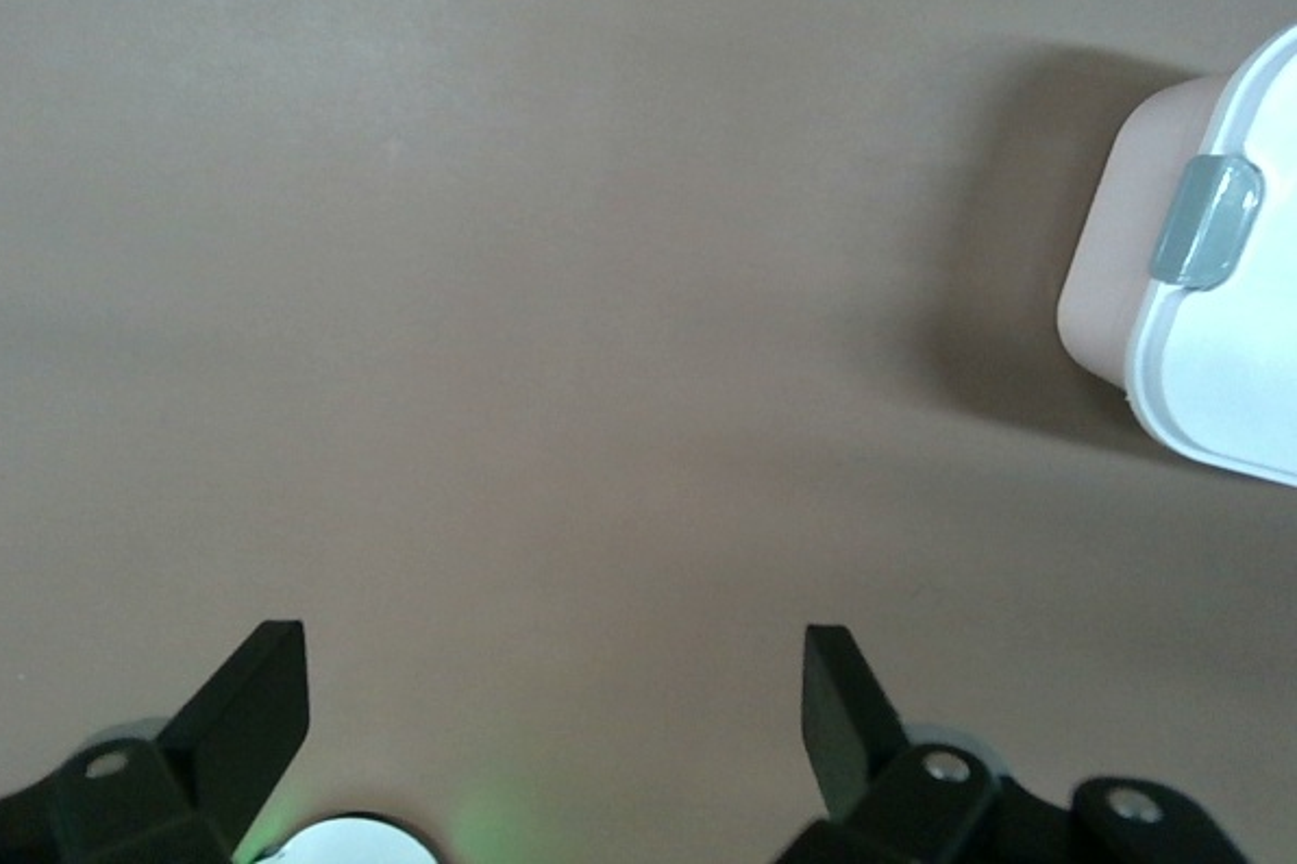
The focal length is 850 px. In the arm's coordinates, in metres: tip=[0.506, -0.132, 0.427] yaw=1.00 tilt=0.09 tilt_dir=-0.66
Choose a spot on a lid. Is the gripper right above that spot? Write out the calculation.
Lid: at (1213, 351)
Going straight down, the gripper lands at: (597, 330)
Offset right in the image ≈ 0.322 m
Offset up in the image ≈ 0.007 m (measured parallel to the ground, though from here the point appears below the landing spot)
Image right, in the arm's axes = (cos(yaw), sin(yaw)) = (cos(1.00), sin(1.00)) = (0.540, 0.841)
Image up, in the arm's axes = (-sin(yaw), cos(yaw)) = (-0.841, 0.540)
Move = offset right * image right + offset up * image up = 0.322 * (0.540, 0.841) + 0.007 * (-0.841, 0.540) = (0.168, 0.275) m
Target = tip + move = (0.506, -0.132) + (0.168, 0.275) = (0.674, 0.143) m
Length of the move = sqrt(0.168^2 + 0.275^2) = 0.322 m
Lined up (within 0.02 m)? 0.322 >= 0.02, so no
